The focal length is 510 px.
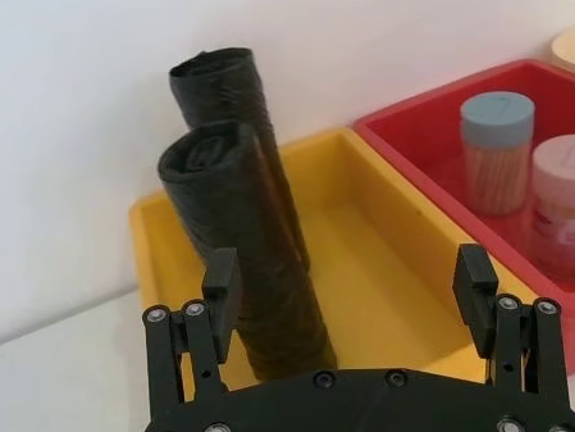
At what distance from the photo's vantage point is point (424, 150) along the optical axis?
443 mm

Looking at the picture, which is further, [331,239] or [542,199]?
[331,239]

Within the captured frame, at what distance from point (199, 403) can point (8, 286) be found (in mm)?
353

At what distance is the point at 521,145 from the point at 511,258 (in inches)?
4.92

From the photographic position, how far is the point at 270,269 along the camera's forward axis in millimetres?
239

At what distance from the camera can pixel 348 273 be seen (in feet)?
1.242

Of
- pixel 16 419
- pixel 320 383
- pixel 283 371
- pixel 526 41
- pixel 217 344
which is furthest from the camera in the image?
pixel 526 41

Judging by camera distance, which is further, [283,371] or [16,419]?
[16,419]

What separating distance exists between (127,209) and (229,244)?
210mm

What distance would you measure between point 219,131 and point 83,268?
9.60 inches

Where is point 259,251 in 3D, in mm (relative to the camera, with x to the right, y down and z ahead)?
(-12, 16, 231)

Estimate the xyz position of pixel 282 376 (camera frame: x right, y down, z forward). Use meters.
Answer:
(-0.002, 0.089, 0.280)

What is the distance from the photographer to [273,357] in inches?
10.64

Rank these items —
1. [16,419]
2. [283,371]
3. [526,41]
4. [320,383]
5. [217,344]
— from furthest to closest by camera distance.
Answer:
[526,41] > [16,419] > [283,371] > [217,344] > [320,383]

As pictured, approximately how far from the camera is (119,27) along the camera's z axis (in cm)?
33.1

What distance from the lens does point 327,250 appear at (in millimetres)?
406

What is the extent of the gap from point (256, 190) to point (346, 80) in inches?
8.31

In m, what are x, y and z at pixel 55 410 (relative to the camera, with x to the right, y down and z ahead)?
(-0.154, 0.130, 0.347)

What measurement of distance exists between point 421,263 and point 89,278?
0.883 ft

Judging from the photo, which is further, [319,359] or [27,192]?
[27,192]

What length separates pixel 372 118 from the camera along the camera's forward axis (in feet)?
1.363

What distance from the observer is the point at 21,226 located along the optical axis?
0.387 meters

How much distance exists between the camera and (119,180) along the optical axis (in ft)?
1.284
